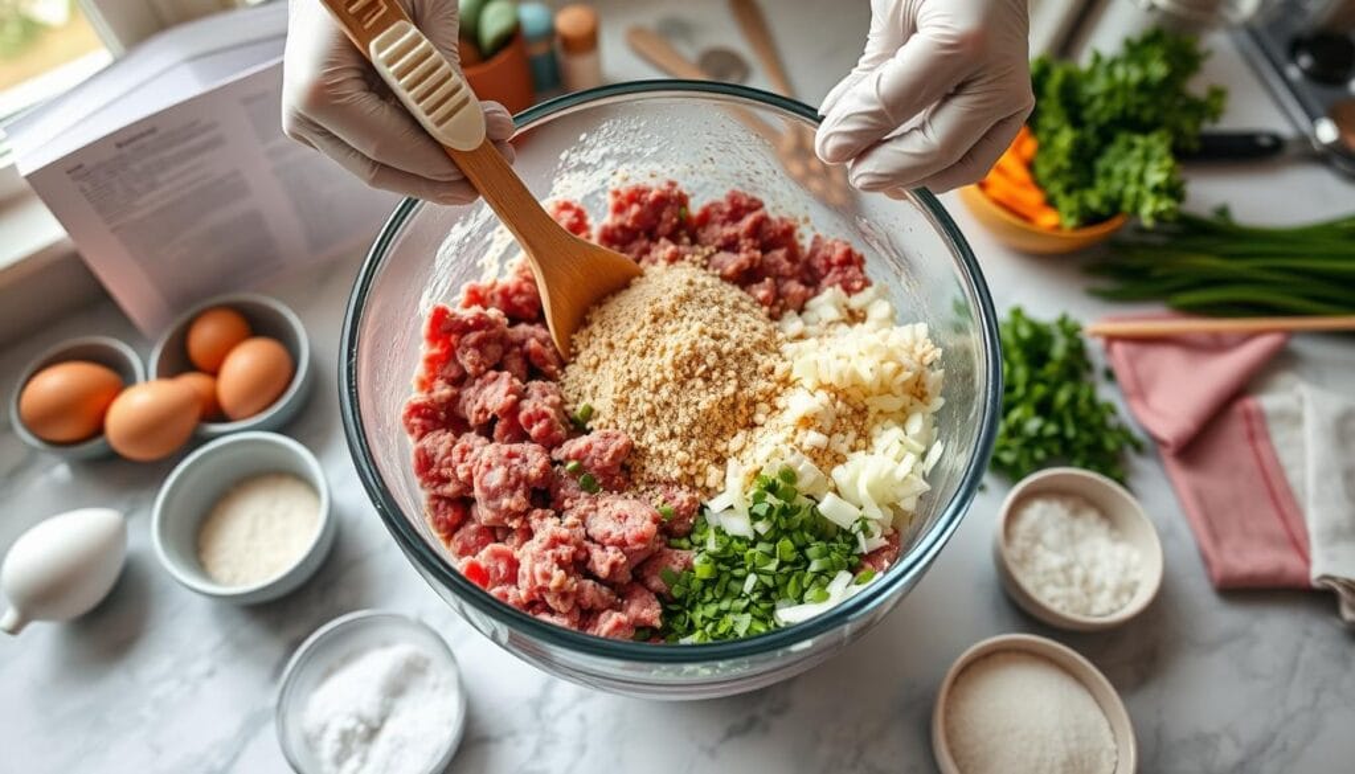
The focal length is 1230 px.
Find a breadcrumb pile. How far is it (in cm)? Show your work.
Location: (678, 372)
Edges: (645, 271), (719, 488)
Span in pixels = √((719 − 645)² + (488 − 271)²) = 229 px
Real span ≈ 10.7 cm
Depth = focal length × real span / span in pixels = 1230 × 10.7 / 229 = 57.5 cm
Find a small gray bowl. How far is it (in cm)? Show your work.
Location: (211, 488)
Edges: (156, 551), (322, 467)
Span in pixels = √((322 − 156)² + (551 − 467)²) = 186 px
Real span ≈ 9.6 cm
Depth = focal length × real span / span in pixels = 1230 × 9.6 / 186 = 63.5 cm
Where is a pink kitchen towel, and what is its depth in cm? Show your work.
Location: (1220, 453)
Edges: (1169, 339), (1277, 586)
Span in pixels = √((1277 − 1169)² + (586 − 339)²) = 270 px
Real span ≈ 15.3 cm
Depth = focal length × real span / span in pixels = 1230 × 15.3 / 270 = 69.7 cm
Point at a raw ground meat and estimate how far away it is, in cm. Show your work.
Location: (535, 438)
Edges: (474, 581), (731, 195)
Span in pixels = √((731 − 474)² + (581 − 195)²) = 464 px
Real span ≈ 21.6 cm
Depth = focal length × real span / span in pixels = 1230 × 21.6 / 464 = 57.3 cm
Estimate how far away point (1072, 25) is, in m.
0.83
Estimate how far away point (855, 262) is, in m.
0.63
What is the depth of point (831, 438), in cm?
57.1
